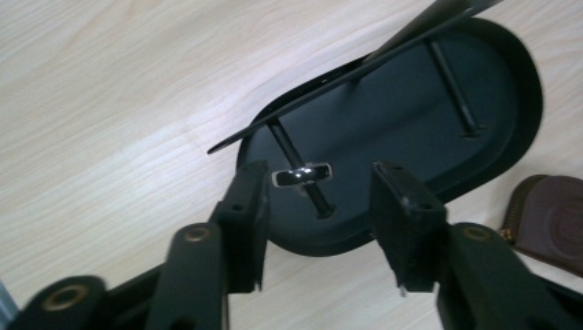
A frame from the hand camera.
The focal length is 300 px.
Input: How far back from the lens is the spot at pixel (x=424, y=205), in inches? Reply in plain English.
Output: The camera sees the spot at pixel (x=424, y=205) at a depth of 3 inches.
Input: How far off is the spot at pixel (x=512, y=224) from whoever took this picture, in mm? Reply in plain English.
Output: Along the camera's viewing axis, the spot at pixel (x=512, y=224) is 286 millimetres out.
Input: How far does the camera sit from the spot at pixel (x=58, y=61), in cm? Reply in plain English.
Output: Relative to the camera, the spot at pixel (x=58, y=61) sits at a depth of 27 centimetres.
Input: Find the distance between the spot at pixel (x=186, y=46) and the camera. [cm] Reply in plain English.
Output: In camera coordinates, the spot at pixel (x=186, y=46) has a depth of 28 centimetres.
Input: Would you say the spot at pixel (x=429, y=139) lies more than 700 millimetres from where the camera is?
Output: no
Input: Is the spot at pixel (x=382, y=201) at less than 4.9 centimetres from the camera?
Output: no
